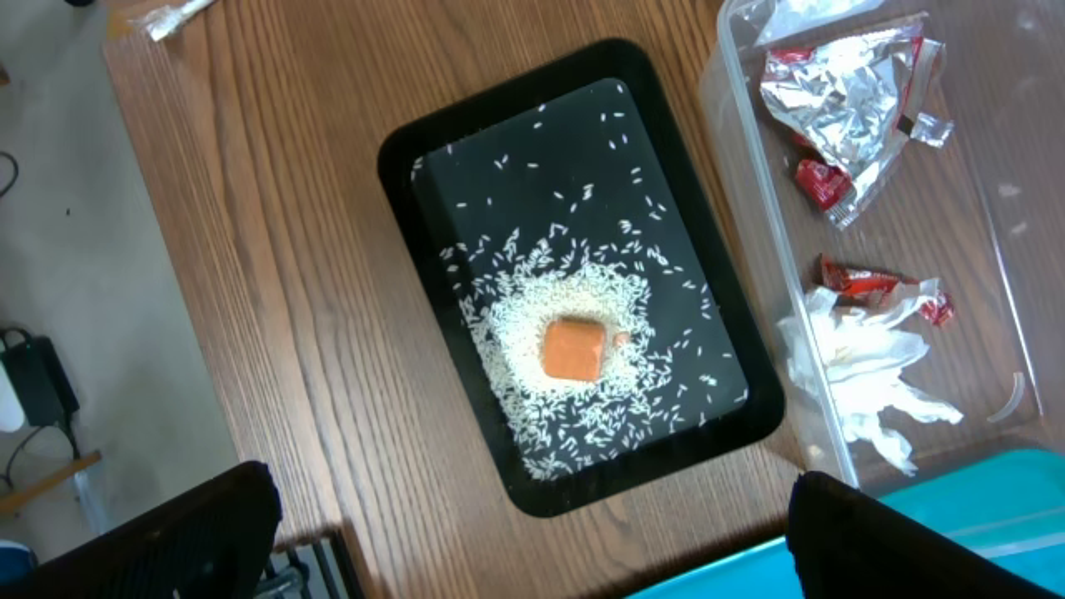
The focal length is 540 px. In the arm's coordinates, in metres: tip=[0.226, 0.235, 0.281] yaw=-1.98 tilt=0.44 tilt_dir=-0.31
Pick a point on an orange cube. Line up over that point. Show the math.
Orange cube: at (574, 338)
Going straight down, the gripper lands at: (550, 345)
Error right in the picture ≈ 0.016 m
Error up in the picture ≈ 0.006 m
Picture right, in the arm's axes = (cos(yaw), sin(yaw)) = (cos(-1.98), sin(-1.98)) = (-0.398, -0.917)
Picture up, in the arm's axes = (-sin(yaw), cos(yaw)) = (0.917, -0.398)
Move = error right × picture right + error up × picture up = 0.016 × (-0.398, -0.917) + 0.006 × (0.917, -0.398) = (-0.001, -0.017) m
New position = tip + move = (0.226, 0.235) + (-0.001, -0.017) = (0.225, 0.218) m
Distance to move = √((-0.001)² + (-0.017)²) = 0.017 m
Lined up before the move (within 0.02 m)? 0.017 < 0.02, so yes
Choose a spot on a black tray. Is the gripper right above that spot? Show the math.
Black tray: at (611, 59)
Going straight down, the gripper lands at: (550, 345)
Error right in the picture ≈ 0.039 m
Error up in the picture ≈ 0.195 m
Picture right, in the arm's axes = (cos(yaw), sin(yaw)) = (cos(-1.98), sin(-1.98)) = (-0.398, -0.917)
Picture up, in the arm's axes = (-sin(yaw), cos(yaw)) = (0.917, -0.398)
Move = error right × picture right + error up × picture up = 0.039 × (-0.398, -0.917) + 0.195 × (0.917, -0.398) = (0.163, -0.113) m
New position = tip + move = (0.226, 0.235) + (0.163, -0.113) = (0.389, 0.122) m
Distance to move = √(0.163² + (-0.113)²) = 0.198 m
Lined up (within 0.02 m)? 0.198 ≥ 0.02, so no
